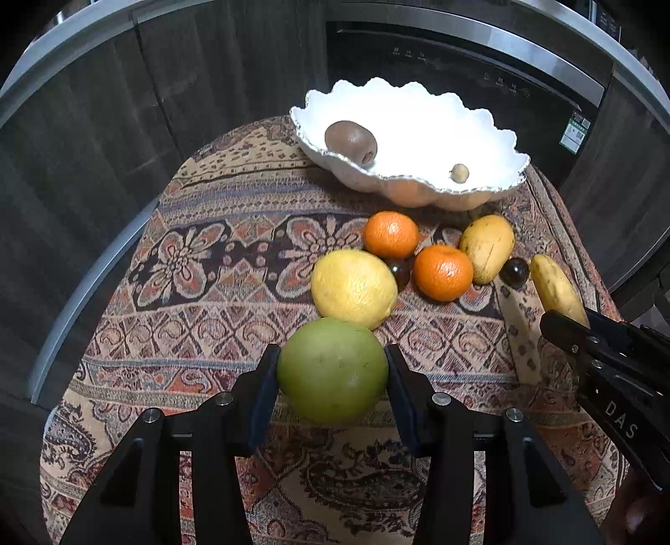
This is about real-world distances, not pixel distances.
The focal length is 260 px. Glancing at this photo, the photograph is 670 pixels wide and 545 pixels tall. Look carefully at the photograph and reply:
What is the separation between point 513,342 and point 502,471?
6.63 inches

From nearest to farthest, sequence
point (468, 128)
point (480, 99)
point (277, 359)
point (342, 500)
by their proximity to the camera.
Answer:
point (277, 359), point (342, 500), point (468, 128), point (480, 99)

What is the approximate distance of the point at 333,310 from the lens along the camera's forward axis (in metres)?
0.16

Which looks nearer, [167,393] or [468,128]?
[167,393]

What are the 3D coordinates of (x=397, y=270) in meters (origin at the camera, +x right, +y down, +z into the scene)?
(0.050, -0.011, 0.193)

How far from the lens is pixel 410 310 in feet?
0.64

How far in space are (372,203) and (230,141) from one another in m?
0.26

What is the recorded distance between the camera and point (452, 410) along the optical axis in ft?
0.22

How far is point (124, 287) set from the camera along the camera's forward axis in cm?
21.1

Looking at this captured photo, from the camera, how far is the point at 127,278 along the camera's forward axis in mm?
220

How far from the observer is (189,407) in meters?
0.16

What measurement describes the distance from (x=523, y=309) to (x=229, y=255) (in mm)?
279

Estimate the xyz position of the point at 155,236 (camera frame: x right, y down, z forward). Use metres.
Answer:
(-0.204, -0.056, 0.246)

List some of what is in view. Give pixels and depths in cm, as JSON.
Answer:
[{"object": "green fruit", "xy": [332, 375], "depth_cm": 8.8}, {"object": "kiwi", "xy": [351, 141], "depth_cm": 24.3}, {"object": "white scalloped bowl", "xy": [494, 138], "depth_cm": 25.7}]

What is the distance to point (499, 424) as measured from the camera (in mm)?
62

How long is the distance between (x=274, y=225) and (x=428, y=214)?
157mm

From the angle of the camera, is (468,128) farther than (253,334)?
Yes

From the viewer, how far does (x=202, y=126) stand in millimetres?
361
